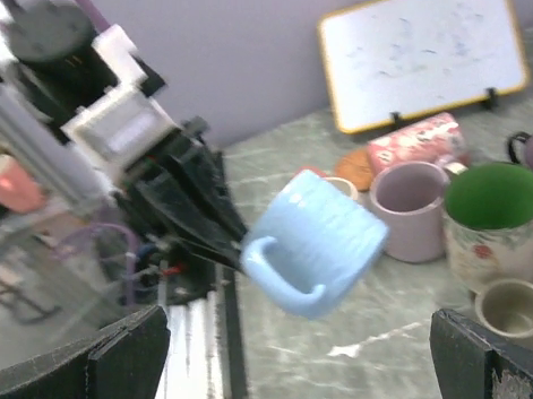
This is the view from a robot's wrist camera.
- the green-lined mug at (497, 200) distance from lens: 50.5 cm
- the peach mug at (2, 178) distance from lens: 86.4 cm
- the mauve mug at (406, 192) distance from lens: 58.0 cm
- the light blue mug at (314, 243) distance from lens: 32.3 cm
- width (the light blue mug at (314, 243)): 8.4 cm
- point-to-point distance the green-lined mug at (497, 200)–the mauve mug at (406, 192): 11.8 cm
